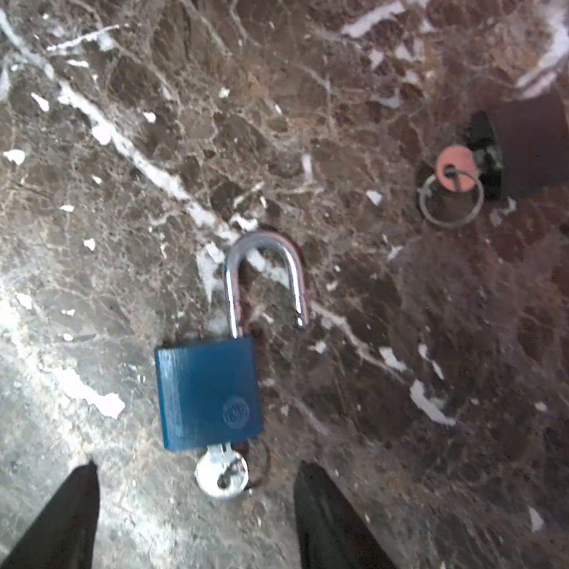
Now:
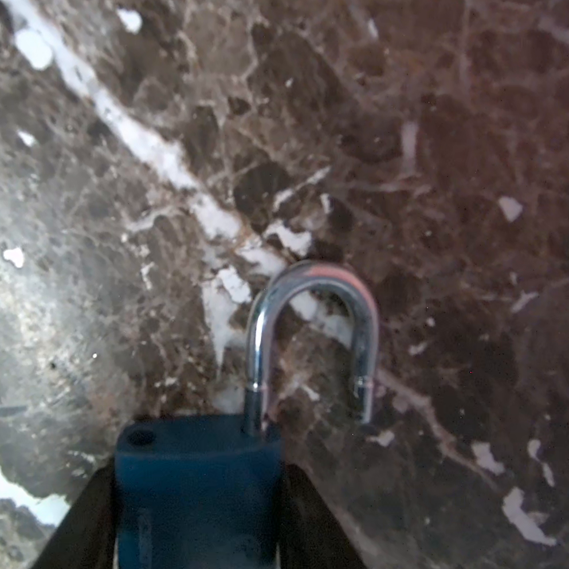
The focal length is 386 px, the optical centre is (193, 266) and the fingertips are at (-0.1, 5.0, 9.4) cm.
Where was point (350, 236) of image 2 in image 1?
[280, 219]
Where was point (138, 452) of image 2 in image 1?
[167, 350]
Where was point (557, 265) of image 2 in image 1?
[411, 228]
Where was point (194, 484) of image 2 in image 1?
[195, 362]
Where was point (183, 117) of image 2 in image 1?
[180, 162]
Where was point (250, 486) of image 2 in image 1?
[229, 363]
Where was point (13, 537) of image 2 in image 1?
[85, 425]
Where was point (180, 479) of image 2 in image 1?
[187, 359]
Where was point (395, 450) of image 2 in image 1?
[328, 355]
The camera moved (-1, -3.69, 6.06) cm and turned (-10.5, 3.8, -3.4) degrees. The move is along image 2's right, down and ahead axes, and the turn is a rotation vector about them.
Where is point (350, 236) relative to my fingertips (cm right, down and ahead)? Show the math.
Same point in image 1: (280, 219)
Lens distortion: small
With the camera's turn undone = (280, 219) rotated by (10.5, -3.8, 3.4) degrees = (261, 151)
Disparity in x = 261 − 350 = -89 px
Pixels from centre = 261 − 193 = 68 px
Depth = (focal length × move right − pixels from centre × move ahead) / disparity = (386 × (-1) − 68 × 6.06) / (-89) = (-386 − 412.08) / (-89) = -798.08 / (-89) = 9.0 cm
Right of the camera = (x − centre x) × depth / focal length = (350 − 193) × 9.0 / 386 = 3.7 cm
Down from the camera = (y − centre y) × depth / focal length = (236 − 266) × 9.0 / 386 = -0.7 cm
From the fingertips = (right, down, depth) − fingertips = (3.7, -0.7, 9.0) − (-0.1, 5.0, 9.4) = (3.8, -5.7, -0.4) cm
Between the fingers? no
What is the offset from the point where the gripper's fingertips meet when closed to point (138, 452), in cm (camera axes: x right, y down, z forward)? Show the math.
Same point in image 1: (167, 350)
Lens distortion: small
With the camera's turn undone = (167, 350) rotated by (10.5, -3.8, 3.4) degrees = (139, 276)
Disparity in y = 276 − 452 = -176 px
Pixels from centre = 276 − 266 = 10 px
Depth = (focal length × move down − pixels from centre × move ahead) / disparity = (386 × (-3.69) − 10 × 6.06) / (-176) = (-1424.34 − 60.6) / (-176) = -1484.94 / (-176) = 8.4 cm
Right of the camera ≈ -1.2 cm
Down from the camera ≈ 3.8 cm
From the fingertips = (right, down, depth) − fingertips = (-1.2, 3.8, 8.4) − (-0.1, 5.0, 9.4) = (-1.1, -1.2, -1.0) cm
Between the fingers? maybe
